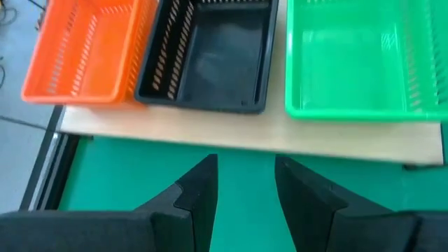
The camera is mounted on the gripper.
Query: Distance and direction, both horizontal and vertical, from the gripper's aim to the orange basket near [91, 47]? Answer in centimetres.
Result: I'd say 18.6 cm left and 5.4 cm up.
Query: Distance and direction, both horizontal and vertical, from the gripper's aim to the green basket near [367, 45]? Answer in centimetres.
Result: I'd say 12.5 cm right and 5.7 cm up.
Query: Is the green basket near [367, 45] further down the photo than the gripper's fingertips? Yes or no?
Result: No.
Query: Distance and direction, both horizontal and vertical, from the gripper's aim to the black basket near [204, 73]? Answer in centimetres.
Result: I'd say 3.4 cm left and 2.7 cm up.
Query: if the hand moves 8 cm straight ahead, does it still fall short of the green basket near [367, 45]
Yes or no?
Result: yes
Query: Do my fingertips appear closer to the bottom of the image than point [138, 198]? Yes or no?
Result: No.
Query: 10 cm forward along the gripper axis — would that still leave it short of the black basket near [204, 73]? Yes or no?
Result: yes
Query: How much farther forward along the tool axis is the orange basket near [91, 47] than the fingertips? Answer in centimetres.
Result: That'd be 21.4 cm.
